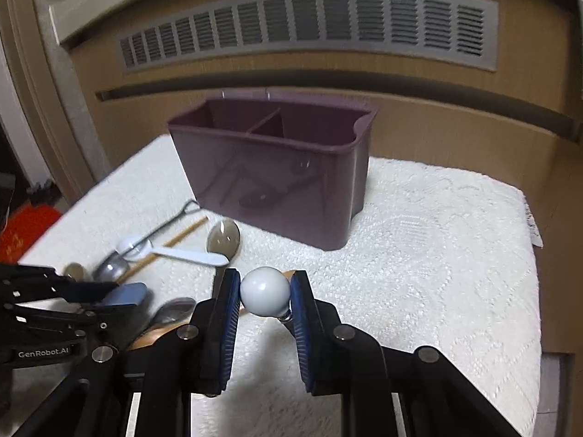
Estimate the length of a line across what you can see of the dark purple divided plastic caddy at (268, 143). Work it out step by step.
Real size ≈ 13.3 cm
Edges: (257, 226), (275, 93)
Size in pixels = √((275 − 257)² + (226 − 93)²) = 134 px
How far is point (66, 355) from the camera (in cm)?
11.7
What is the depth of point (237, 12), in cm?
30.2
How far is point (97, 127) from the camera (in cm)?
61.0
